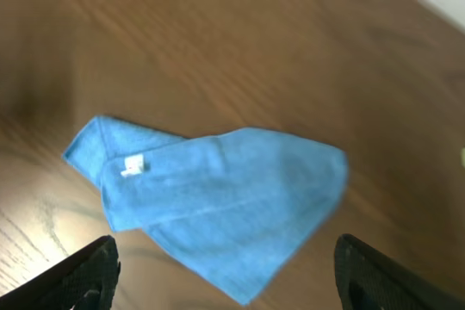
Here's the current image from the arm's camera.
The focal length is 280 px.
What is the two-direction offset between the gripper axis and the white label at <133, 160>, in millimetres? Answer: Go 111 millimetres to the left and 80 millimetres down.
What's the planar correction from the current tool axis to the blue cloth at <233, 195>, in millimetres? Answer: Aligning the claw with the blue cloth at <233, 195> in the gripper frame takes 13 millimetres to the right and 121 millimetres down.
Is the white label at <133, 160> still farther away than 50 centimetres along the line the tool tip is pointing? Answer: No
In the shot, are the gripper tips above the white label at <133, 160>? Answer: No.
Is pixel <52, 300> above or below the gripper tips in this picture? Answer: In the picture, pixel <52, 300> is below the gripper tips.
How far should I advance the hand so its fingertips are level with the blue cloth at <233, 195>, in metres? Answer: Around 0.226 metres to go.
